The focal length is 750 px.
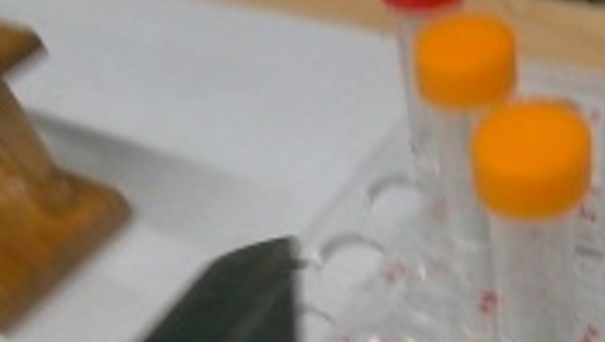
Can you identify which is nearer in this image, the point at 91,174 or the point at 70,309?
the point at 70,309

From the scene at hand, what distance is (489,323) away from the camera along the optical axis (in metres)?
0.159

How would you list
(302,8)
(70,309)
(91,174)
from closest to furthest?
1. (70,309)
2. (91,174)
3. (302,8)

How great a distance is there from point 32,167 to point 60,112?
109mm

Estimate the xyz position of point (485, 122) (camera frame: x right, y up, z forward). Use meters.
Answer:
(0.032, 0.008, 0.128)

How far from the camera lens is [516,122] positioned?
0.411 feet

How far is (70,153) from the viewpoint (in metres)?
0.371

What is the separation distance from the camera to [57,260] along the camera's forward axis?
0.297 metres

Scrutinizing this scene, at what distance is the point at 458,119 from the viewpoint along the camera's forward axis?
0.499 ft

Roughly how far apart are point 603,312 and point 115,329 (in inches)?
7.19

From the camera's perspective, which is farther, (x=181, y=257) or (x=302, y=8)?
(x=302, y=8)

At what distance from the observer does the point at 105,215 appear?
31.1cm

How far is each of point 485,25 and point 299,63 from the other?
0.803 feet

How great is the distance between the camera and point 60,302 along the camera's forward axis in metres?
0.296

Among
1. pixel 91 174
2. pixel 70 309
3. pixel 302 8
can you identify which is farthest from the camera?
pixel 302 8

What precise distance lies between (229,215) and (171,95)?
102 millimetres

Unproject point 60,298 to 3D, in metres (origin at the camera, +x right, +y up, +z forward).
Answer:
(-0.088, -0.048, 0.298)

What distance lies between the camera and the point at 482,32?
15.0 centimetres

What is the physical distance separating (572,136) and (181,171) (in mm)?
242

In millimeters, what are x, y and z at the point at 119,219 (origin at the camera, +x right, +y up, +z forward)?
(-70, -20, 316)

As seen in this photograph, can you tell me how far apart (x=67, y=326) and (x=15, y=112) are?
77 mm

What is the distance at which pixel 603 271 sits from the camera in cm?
16.2

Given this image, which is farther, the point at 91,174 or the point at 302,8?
the point at 302,8
